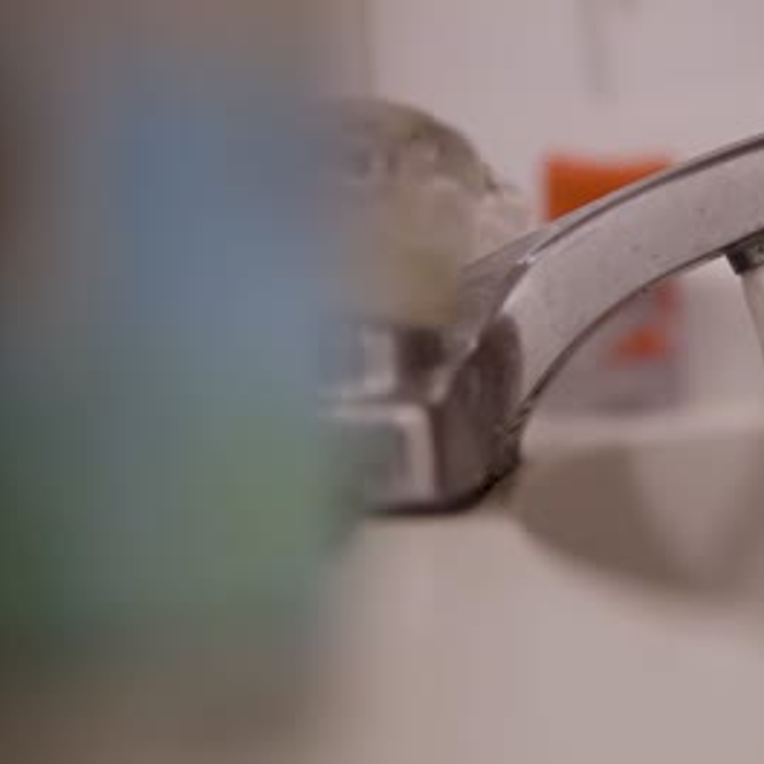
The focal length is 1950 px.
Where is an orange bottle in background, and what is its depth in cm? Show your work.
Pixel: (635, 325)
Edge pixels: (591, 157), (632, 409)
Span in the image = sqrt((632 - 591)^2 + (409 - 157)^2) = 255 px
True span ≈ 8.5 cm
Distance from the camera = focal length * true span / span in the image = 1950 * 8.5 / 255 = 65.0 cm
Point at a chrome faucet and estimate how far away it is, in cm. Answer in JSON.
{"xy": [551, 308], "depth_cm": 49.9}
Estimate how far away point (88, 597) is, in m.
0.40
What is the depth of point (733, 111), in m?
0.68
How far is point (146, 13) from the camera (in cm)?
38.7
